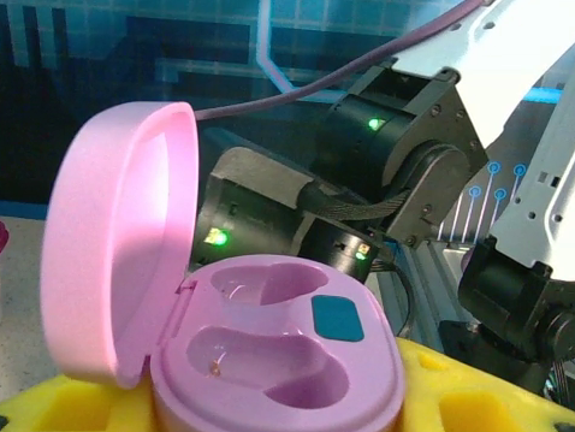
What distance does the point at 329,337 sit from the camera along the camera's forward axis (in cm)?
7.6

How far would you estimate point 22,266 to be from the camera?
0.573 m

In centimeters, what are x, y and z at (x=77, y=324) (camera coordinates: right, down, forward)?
(-2.6, 1.3, 5.6)

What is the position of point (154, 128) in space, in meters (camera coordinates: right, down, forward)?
(-0.020, -0.013, 0.069)

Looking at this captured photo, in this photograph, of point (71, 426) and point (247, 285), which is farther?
point (247, 285)

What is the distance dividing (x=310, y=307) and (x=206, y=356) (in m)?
0.020

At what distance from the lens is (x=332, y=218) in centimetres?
23.0

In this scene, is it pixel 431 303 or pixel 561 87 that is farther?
pixel 561 87

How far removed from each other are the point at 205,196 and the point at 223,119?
0.496 meters

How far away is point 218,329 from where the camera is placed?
76 mm

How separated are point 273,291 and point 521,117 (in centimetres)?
65.5

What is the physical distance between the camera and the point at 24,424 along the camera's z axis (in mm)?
61

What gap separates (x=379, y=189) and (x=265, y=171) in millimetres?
59

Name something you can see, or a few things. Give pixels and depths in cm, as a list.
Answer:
- lilac case (283, 374): 7.3 cm

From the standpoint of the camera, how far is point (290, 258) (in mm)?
99

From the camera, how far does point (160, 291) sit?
90 millimetres

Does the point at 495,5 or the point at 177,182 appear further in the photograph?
the point at 495,5

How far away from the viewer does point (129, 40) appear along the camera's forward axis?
64.0 cm
